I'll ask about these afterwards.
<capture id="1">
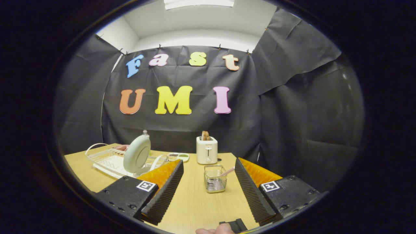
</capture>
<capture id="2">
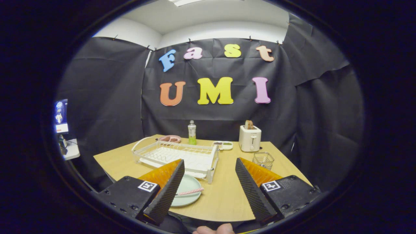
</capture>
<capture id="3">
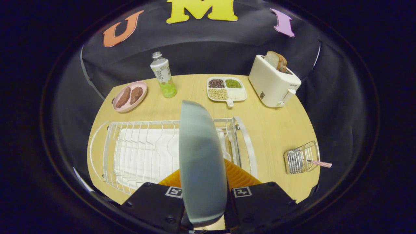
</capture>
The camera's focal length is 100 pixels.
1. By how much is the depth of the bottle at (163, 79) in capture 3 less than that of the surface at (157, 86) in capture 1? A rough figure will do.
22in
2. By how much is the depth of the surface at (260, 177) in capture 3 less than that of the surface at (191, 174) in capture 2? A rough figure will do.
5in
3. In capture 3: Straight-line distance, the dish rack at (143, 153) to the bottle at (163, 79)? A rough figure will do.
12in
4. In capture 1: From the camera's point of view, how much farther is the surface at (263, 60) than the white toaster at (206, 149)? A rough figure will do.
8in
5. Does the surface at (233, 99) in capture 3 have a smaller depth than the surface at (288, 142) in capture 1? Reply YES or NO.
YES
